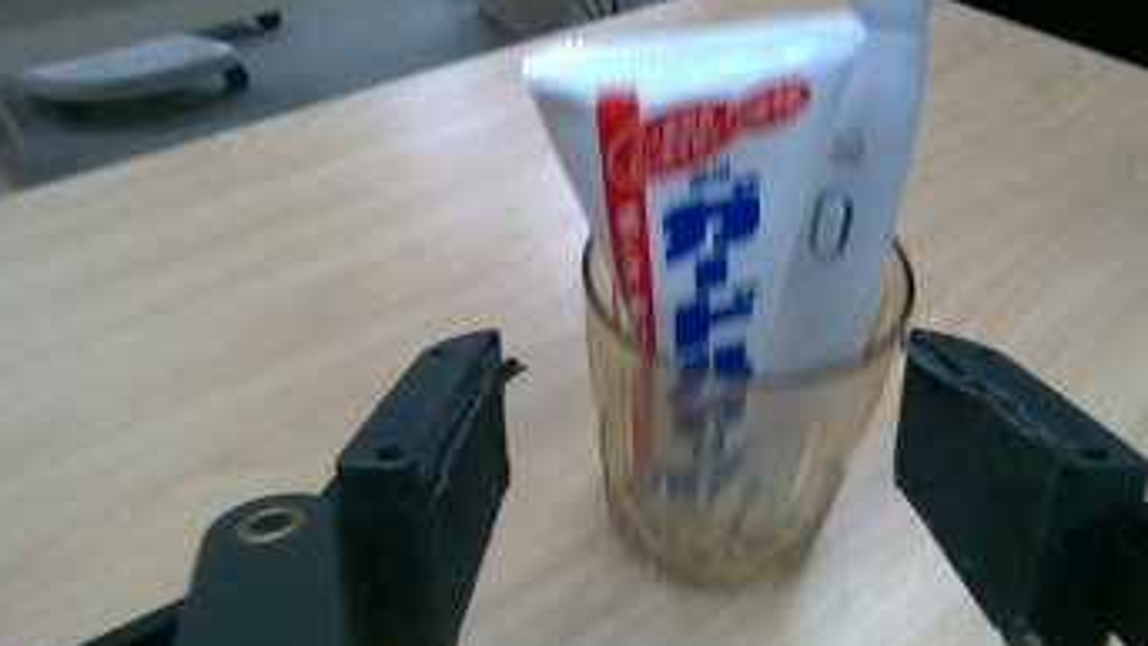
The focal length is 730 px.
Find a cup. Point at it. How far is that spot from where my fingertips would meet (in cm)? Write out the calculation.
Where the fingertips would meet: pixel (688, 390), depth ≈ 11.4 cm
Cup: pixel (727, 446), depth ≈ 16.2 cm
Ahead = object depth − fingertip depth = 16.2 − 11.4 = 4.8 cm
Right of the fingertips ≈ 1.3 cm
Down from the fingertips ≈ 1.6 cm
Straight-line distance = √(ahead² + right² + down²) = √(4.8² + 1.3² + 1.6²) = 5.2 cm
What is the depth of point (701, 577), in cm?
21.5
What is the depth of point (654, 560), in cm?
22.1
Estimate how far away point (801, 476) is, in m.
0.175
